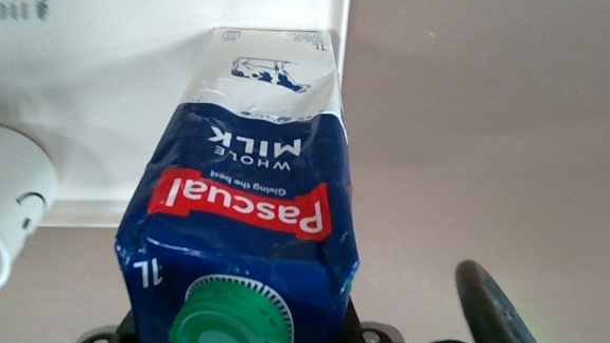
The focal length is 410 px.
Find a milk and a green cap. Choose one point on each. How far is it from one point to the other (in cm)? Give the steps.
Milk: at (250, 199), depth ≈ 11.3 cm
Green cap: at (232, 341), depth ≈ 9.6 cm
Difference across the image ≈ 3.2 cm
Depth difference = 11.3 - 9.6 = 1.7 cm
Total distance = sqrt(difference across the image^2 + depth difference^2) = sqrt(3.2^2 + 1.7^2) = 3.6 cm
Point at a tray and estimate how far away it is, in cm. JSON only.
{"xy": [143, 30], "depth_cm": 27.1}
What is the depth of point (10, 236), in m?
0.260
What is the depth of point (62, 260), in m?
0.382
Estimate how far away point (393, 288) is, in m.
0.406
